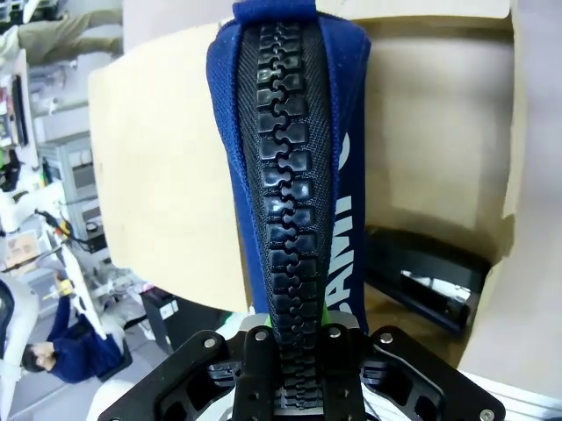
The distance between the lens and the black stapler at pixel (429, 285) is 0.230 m.
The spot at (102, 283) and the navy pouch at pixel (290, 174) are 2.034 m apart.
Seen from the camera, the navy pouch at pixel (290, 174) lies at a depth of 0.079 m.
